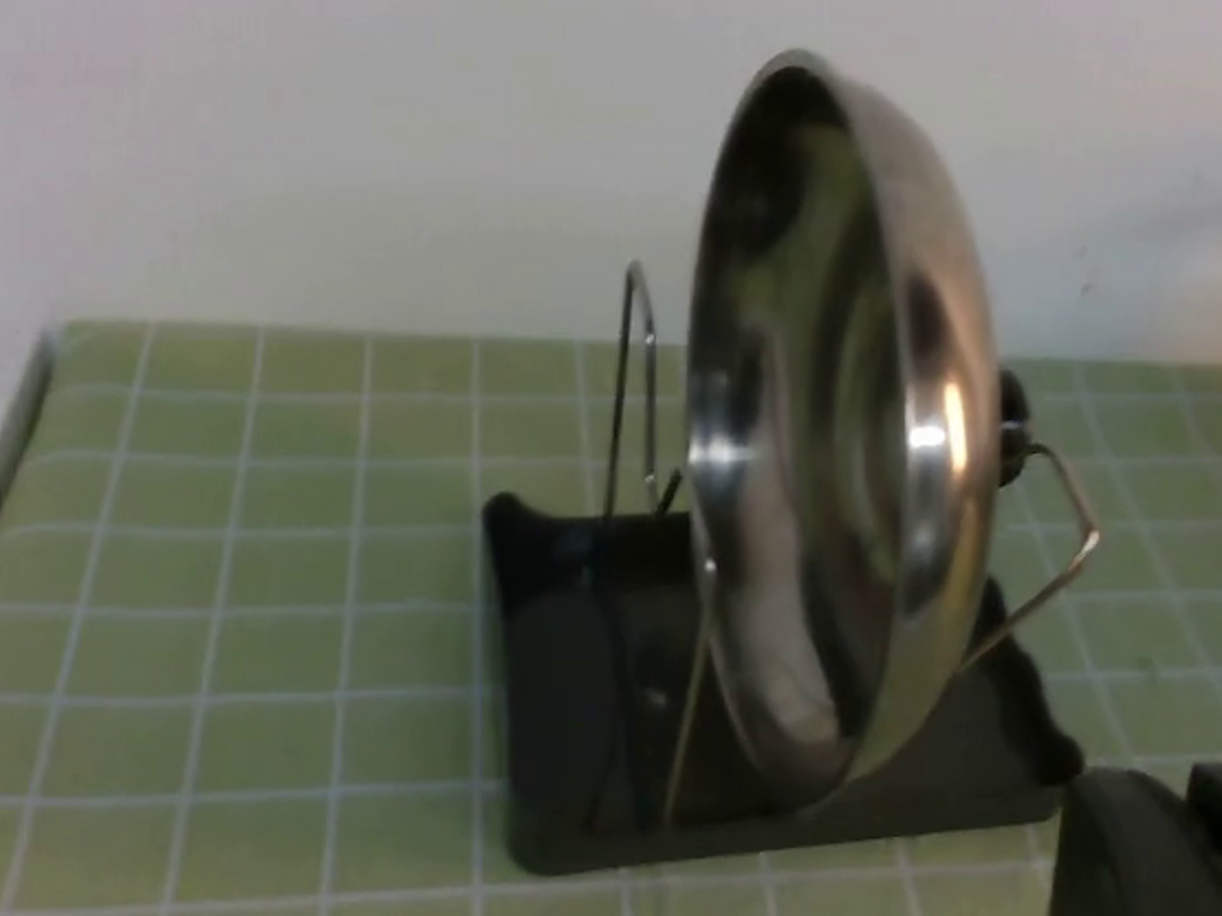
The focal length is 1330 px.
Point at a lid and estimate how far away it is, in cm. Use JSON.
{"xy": [842, 357], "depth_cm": 43.5}
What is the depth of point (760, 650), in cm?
46.4
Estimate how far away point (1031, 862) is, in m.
0.48
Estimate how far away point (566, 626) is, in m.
0.53
